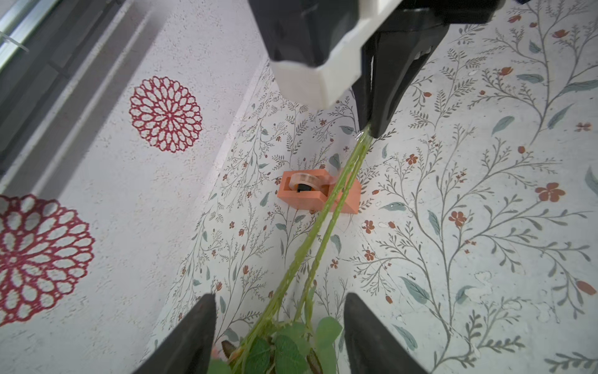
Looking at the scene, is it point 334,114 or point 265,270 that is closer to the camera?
point 265,270

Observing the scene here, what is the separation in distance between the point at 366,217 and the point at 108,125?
1.694 feet

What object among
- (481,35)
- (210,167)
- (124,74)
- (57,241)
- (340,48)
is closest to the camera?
(340,48)

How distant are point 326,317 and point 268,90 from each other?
54.7 cm

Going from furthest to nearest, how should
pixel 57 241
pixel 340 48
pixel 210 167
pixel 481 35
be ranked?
pixel 210 167
pixel 57 241
pixel 481 35
pixel 340 48

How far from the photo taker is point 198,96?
1.822ft

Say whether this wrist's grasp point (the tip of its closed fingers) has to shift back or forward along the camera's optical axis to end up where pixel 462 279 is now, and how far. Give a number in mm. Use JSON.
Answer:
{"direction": "forward", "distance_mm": 117}

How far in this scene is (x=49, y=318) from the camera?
38.0 cm

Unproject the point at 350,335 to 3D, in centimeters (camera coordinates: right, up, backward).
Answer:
(2.8, -5.8, -8.7)

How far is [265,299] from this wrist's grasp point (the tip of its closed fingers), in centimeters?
27.9

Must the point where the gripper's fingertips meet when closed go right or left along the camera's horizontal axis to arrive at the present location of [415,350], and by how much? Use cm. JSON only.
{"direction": "right", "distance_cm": 13.4}

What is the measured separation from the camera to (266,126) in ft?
1.768

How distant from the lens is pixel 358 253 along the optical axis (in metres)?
0.284

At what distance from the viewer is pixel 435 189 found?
0.258 meters

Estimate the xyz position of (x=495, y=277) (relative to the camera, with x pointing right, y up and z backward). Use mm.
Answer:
(202, -83, -199)

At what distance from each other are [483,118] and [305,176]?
0.751ft

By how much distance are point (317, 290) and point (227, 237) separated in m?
0.244

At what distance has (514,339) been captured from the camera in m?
0.179

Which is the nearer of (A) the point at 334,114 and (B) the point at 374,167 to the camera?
(B) the point at 374,167

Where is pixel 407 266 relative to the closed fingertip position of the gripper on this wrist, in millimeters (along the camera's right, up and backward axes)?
(144, -39, -149)

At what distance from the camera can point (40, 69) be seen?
285 millimetres

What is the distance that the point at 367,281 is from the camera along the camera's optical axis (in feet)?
0.865

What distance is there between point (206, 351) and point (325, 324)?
217 mm

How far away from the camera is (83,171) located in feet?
1.327

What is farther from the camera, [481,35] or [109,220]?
[109,220]

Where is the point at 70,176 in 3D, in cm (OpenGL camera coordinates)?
(-40.0, 1.6, -39.1)

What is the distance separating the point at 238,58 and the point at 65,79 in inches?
16.76
